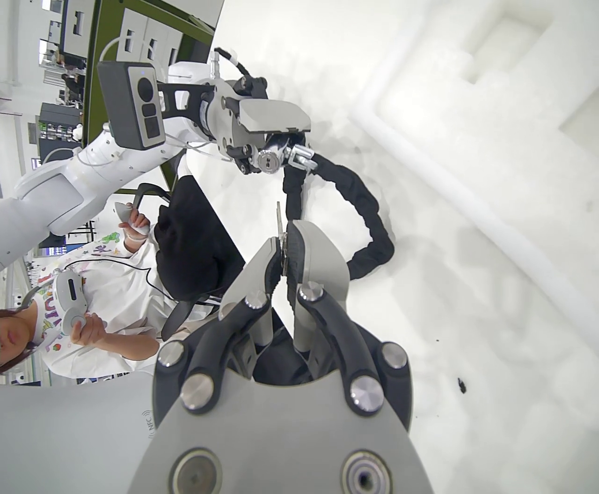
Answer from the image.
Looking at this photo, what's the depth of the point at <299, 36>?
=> about 28.9 cm
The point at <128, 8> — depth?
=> about 53.7 cm
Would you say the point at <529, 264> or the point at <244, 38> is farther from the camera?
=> the point at <244, 38>
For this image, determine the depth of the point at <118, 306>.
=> about 67.6 cm
